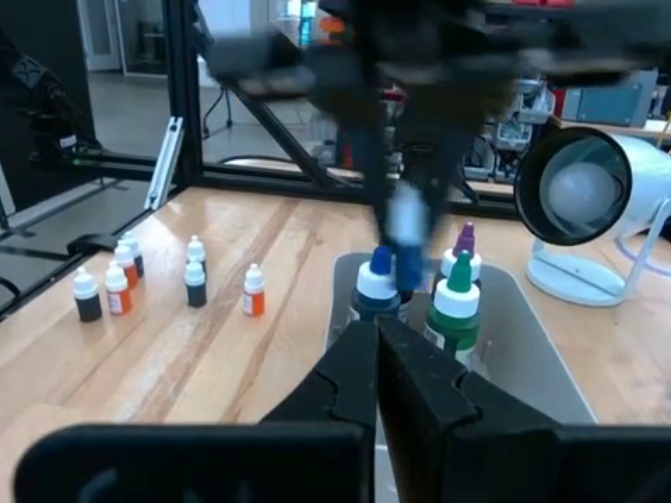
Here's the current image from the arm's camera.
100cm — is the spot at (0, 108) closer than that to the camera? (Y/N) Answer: N
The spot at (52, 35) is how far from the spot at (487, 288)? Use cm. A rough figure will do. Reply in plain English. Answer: Looks like 298cm.
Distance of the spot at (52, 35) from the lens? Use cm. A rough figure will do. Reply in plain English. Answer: The camera is 248cm from the spot at (52, 35).
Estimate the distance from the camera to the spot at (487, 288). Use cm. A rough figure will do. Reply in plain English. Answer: About 35cm from the camera.
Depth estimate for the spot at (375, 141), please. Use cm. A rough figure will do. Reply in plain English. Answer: Maybe 20cm.
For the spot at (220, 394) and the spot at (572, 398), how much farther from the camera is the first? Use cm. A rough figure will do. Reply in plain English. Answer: Something like 9cm.
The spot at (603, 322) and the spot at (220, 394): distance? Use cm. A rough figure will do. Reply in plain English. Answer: That's roughly 37cm.
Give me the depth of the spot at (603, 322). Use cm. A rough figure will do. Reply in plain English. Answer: Depth: 44cm.
